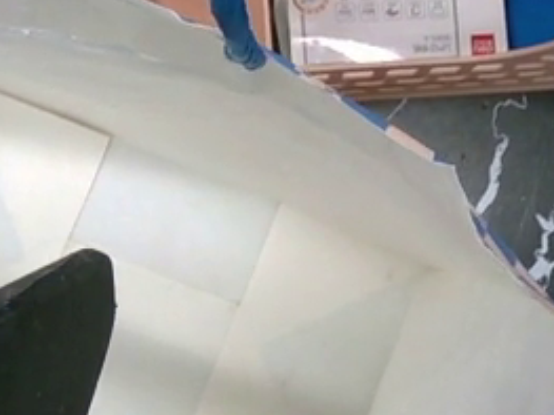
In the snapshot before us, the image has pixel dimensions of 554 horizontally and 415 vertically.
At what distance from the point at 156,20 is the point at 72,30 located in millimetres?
40

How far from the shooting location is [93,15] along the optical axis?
0.648 feet

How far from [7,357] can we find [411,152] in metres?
0.095

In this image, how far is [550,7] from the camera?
0.420 metres

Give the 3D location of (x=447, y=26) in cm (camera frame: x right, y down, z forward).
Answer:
(8.6, -9.1, 40.7)

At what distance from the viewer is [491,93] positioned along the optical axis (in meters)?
0.446

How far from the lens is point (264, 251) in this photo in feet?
1.460

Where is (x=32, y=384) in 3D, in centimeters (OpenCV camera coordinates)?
(-3.3, 2.4, 12.0)

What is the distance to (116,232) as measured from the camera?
1.459ft

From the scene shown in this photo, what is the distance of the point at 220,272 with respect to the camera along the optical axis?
0.445 metres

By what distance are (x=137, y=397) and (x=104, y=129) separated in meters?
0.138

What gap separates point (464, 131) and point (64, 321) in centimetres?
34.7

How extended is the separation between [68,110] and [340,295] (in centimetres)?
16.8

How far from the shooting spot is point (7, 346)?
11.1 cm

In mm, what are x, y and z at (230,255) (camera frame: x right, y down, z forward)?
(-23, 25, 445)

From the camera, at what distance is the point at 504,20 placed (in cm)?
40.8

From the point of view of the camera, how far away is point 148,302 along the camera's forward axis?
0.444m
